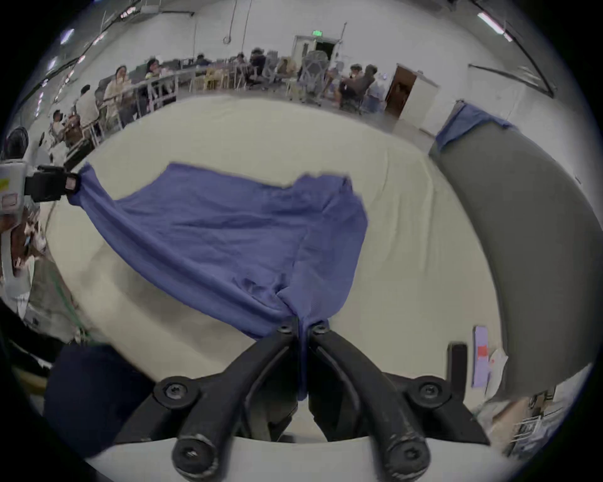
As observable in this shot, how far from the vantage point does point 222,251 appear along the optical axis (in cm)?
27.1

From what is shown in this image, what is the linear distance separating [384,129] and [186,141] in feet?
13.428

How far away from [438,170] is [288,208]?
40.97 inches

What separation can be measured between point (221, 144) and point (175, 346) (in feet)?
1.899

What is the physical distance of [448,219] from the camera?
511mm

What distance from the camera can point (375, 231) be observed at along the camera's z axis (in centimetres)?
39.1

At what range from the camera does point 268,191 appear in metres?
0.381

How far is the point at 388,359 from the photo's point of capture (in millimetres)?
232

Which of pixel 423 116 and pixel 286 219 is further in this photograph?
pixel 423 116

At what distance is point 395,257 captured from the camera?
1.174 feet

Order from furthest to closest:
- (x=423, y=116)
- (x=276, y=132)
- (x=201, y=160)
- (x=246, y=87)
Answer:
(x=423, y=116)
(x=246, y=87)
(x=276, y=132)
(x=201, y=160)

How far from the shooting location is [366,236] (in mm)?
376

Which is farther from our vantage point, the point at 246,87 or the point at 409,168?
the point at 246,87

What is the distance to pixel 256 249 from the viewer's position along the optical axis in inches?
11.10

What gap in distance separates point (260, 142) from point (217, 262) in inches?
18.35

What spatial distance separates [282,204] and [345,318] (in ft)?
0.801

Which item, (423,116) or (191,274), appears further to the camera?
(423,116)

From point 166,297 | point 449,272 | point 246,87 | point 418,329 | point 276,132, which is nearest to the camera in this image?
point 166,297

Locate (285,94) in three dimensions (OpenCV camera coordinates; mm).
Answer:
(-409, -3661, 3455)

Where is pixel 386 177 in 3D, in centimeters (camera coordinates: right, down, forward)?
(30.4, -22.7, 56.5)

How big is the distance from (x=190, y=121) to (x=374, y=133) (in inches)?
40.32

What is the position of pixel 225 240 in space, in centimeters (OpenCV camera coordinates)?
(-12.7, -0.1, 28.3)

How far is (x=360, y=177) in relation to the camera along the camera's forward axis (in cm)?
51.8
